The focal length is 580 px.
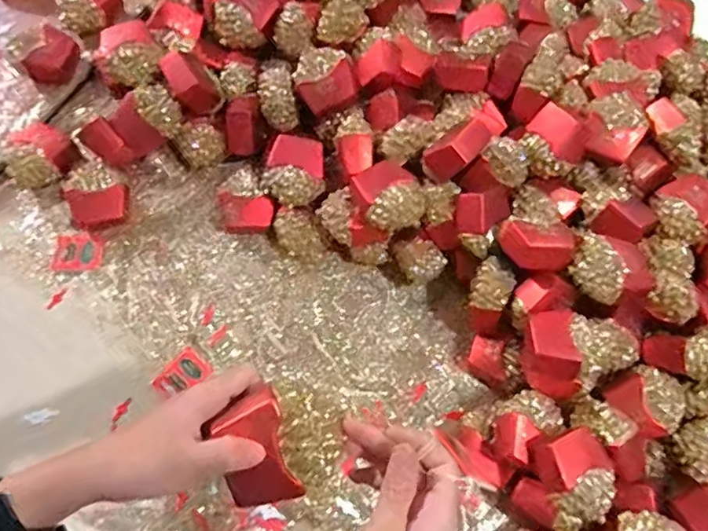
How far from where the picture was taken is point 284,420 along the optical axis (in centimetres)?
36.6

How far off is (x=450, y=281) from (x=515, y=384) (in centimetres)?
15.3

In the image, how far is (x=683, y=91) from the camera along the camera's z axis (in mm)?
787

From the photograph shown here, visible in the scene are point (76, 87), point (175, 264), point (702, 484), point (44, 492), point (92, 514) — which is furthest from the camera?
point (76, 87)

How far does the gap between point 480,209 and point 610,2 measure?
0.465m

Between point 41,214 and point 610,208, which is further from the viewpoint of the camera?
point 41,214

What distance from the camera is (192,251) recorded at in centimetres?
73.5

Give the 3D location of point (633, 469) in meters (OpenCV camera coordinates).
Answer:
(0.276, 0.201, 0.565)

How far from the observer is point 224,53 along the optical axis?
0.764 m

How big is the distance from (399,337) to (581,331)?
21.3 centimetres

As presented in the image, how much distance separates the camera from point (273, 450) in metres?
0.363

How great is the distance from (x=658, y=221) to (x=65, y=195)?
71.2cm

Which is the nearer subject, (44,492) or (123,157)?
(44,492)

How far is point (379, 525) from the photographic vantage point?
34.1 centimetres

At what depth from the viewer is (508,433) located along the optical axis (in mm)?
602

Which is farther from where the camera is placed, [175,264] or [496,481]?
[175,264]

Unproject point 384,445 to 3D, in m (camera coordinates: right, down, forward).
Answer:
(0.020, 0.117, 0.377)

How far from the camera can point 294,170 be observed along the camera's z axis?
0.685 metres

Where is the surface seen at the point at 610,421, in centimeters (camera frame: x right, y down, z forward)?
(25.9, 15.8, 57.9)

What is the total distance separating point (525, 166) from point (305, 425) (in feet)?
1.524

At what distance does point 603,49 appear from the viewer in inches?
30.14

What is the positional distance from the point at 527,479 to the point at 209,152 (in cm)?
54.8

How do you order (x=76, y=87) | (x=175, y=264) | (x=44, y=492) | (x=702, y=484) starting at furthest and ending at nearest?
(x=76, y=87), (x=175, y=264), (x=702, y=484), (x=44, y=492)
